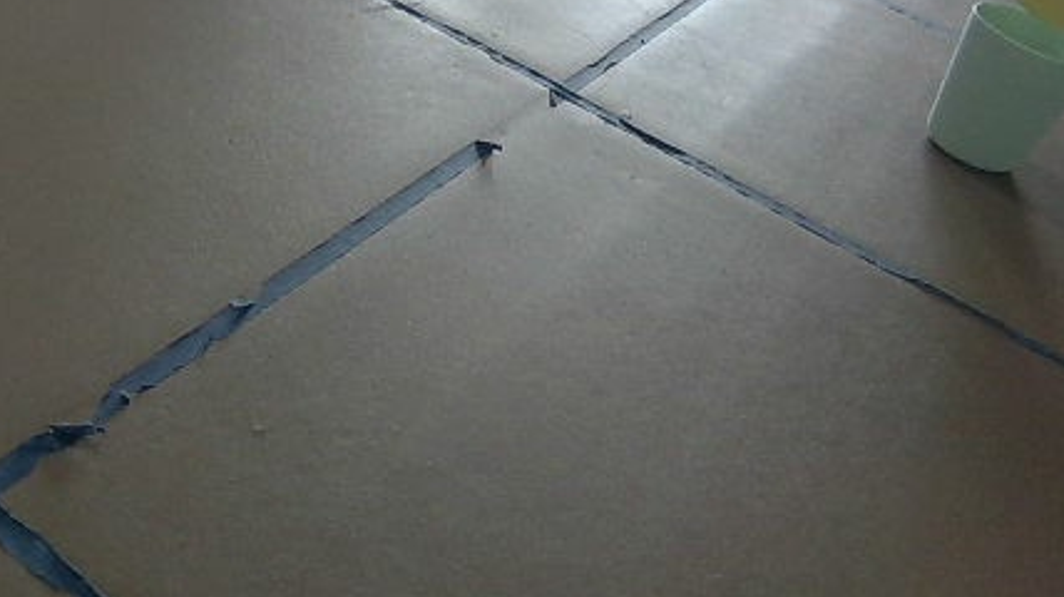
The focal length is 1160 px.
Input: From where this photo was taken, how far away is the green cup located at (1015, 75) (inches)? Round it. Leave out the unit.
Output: 26
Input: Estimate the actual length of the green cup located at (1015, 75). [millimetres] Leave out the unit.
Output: 99
